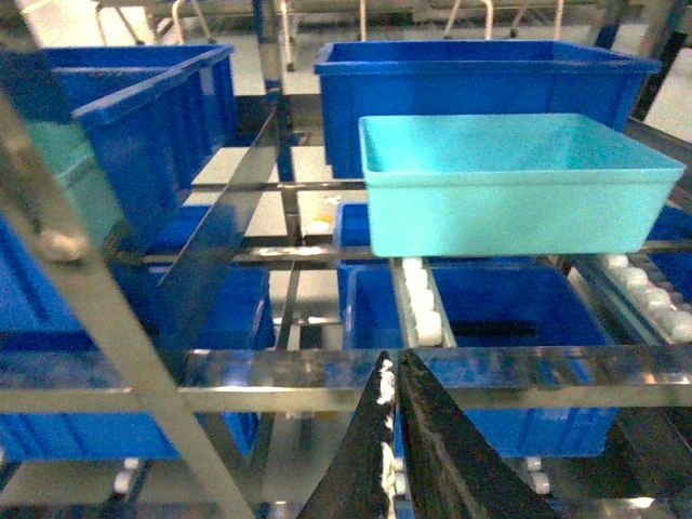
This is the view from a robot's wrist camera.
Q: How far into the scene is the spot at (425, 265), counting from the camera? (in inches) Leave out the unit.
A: 19.5
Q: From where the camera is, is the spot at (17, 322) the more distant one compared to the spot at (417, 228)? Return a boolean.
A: False
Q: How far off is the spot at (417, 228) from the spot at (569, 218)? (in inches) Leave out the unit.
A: 6.3
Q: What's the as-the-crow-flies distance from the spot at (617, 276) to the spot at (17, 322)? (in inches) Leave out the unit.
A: 22.7
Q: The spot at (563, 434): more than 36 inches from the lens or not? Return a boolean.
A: False
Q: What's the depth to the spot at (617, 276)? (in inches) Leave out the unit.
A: 18.6
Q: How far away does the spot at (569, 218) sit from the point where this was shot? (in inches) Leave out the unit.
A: 18.0
